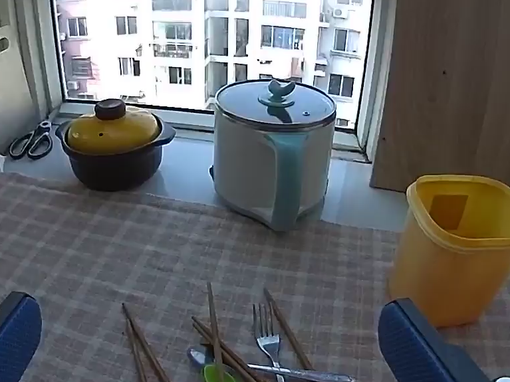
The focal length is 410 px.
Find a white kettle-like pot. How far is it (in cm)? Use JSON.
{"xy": [272, 127], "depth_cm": 48.4}
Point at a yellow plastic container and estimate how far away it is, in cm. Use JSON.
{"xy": [453, 240], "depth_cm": 31.8}
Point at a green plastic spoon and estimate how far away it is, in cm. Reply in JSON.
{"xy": [209, 370], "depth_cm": 35.8}
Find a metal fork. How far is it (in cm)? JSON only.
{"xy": [268, 339], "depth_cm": 40.0}
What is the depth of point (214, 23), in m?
0.719
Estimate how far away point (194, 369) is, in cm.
37.2
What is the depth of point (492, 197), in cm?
39.5
